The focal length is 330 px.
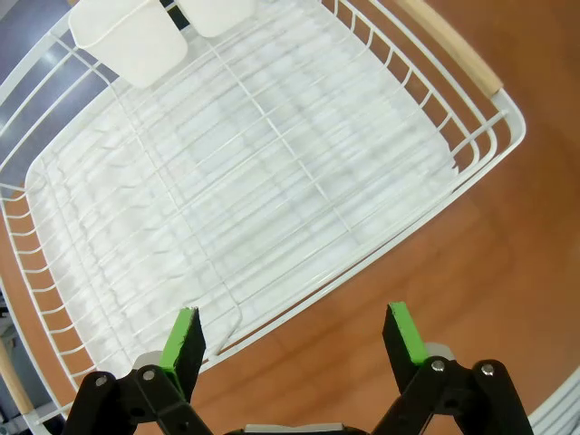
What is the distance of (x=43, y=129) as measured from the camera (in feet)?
1.173

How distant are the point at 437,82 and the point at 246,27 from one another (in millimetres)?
220

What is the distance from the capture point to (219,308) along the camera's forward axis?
0.301m

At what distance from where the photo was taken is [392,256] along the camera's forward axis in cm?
28.8

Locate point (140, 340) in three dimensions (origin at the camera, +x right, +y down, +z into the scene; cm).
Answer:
(-15.5, 12.3, 30.6)

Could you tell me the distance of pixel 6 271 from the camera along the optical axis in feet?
1.120

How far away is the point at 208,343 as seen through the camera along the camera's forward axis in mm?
297

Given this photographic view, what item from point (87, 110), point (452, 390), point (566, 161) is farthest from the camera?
point (87, 110)

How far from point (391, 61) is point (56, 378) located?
55.0cm

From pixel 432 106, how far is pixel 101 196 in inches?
14.56

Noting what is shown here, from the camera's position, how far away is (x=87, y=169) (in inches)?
13.23

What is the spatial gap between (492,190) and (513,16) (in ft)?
0.850

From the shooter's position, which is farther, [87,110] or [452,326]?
[87,110]

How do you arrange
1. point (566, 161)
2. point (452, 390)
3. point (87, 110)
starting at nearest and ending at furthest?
point (452, 390) → point (566, 161) → point (87, 110)

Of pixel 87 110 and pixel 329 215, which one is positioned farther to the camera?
pixel 87 110

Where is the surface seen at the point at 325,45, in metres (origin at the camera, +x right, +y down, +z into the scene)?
(0.039, -0.190, 0.316)

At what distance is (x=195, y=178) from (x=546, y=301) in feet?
1.277

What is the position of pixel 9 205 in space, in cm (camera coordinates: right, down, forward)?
(-40.5, -2.6, 35.3)

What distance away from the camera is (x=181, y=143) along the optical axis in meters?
0.323

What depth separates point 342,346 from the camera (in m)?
0.284

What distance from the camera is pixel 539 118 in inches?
11.10

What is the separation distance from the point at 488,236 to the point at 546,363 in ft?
0.543
